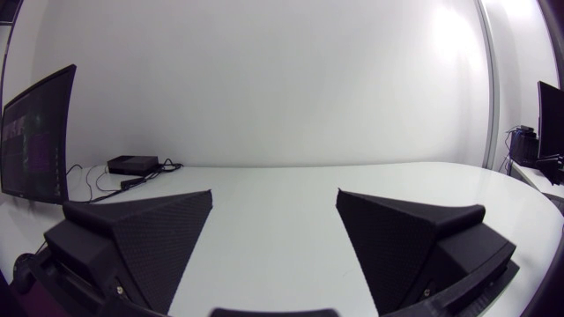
Operator: Can you tell if the surface at (134,18) is closer to the camera than the surface at (300,303)? Reply YES or NO.
Robot: NO
Operator: Ranking the surface at (190,69) and the surface at (328,242) by distance from the camera, which comes out farther?
Robot: The surface at (190,69)
Operator: In this photo, does the surface at (175,280) lie less than 1 inch from the point the shot was taken from? Reply YES or NO.
Robot: NO
Operator: Need depth of the surface at (302,155) from the camera.
Robot: 31.7 inches
Operator: How far is the surface at (134,18) away from the surface at (302,155)?
Robot: 41.9 inches
